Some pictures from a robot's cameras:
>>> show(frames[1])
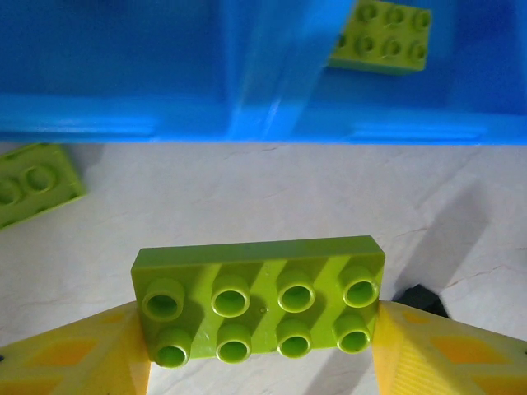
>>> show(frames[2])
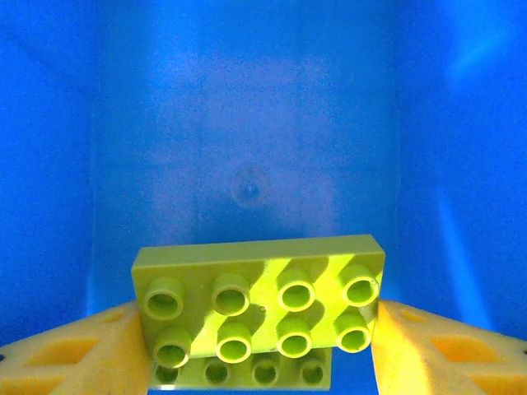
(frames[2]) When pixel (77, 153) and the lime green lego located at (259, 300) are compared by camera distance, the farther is pixel (77, 153).
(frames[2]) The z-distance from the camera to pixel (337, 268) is 0.084 m.
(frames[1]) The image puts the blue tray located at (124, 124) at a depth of 0.119 m.
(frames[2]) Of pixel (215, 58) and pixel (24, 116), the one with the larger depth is pixel (215, 58).
